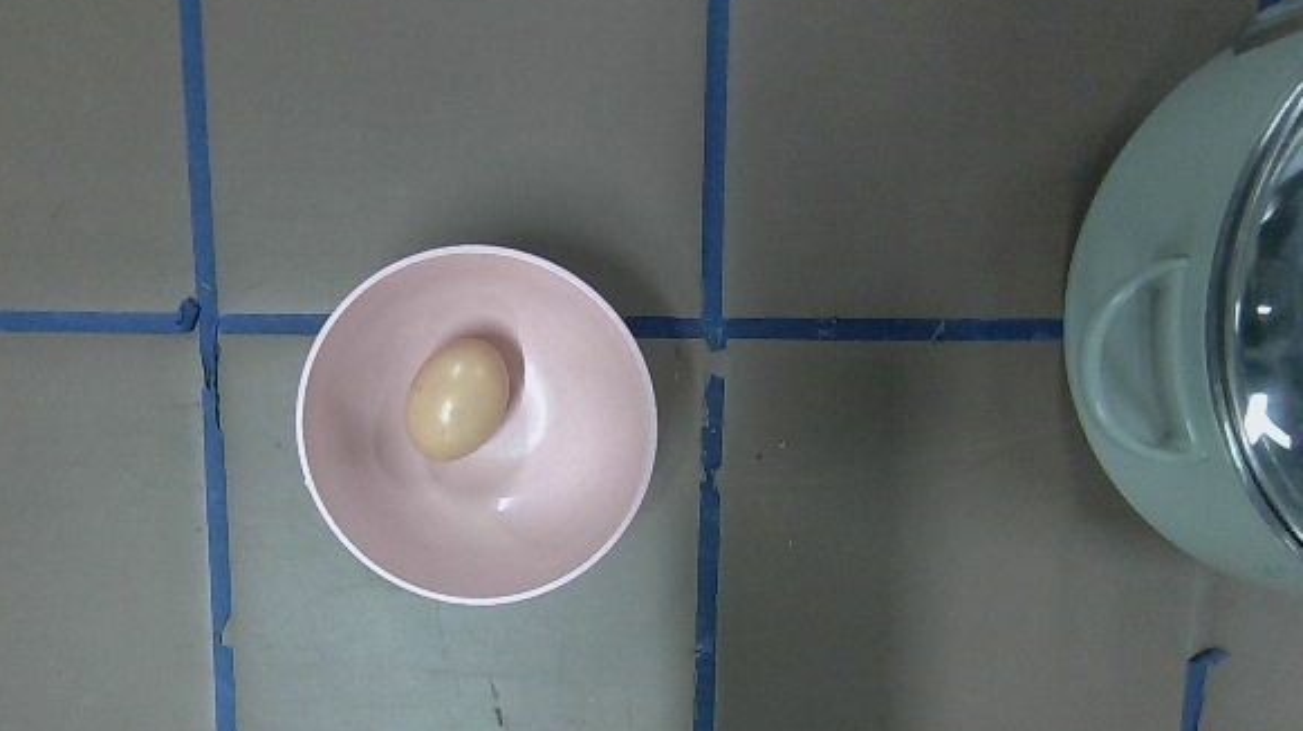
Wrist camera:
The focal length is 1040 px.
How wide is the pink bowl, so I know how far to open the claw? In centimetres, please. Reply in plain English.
Somewhere near 14.9 cm.
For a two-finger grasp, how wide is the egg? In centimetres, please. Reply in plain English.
I'd put it at 4.5 cm.
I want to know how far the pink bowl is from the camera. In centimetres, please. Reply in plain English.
Approximately 48.2 cm.
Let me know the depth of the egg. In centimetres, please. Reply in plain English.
Roughly 45.6 cm from the viewpoint.
